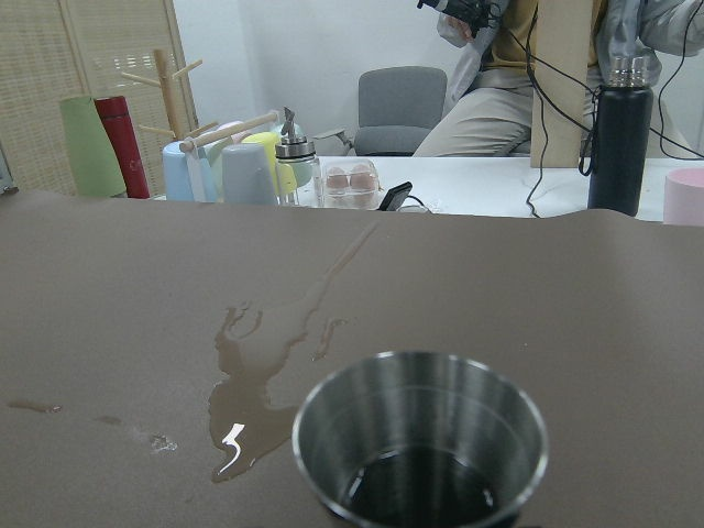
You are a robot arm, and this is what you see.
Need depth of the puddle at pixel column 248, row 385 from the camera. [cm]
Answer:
30.2 cm
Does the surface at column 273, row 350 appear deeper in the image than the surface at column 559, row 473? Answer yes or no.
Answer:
yes
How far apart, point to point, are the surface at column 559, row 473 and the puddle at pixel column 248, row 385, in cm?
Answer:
17.2 cm
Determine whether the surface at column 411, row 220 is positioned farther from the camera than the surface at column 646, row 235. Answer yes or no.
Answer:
yes
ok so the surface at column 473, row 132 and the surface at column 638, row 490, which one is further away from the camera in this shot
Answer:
the surface at column 473, row 132
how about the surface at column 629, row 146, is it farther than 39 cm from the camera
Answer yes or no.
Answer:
yes
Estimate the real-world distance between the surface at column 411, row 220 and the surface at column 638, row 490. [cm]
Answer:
35.5 cm
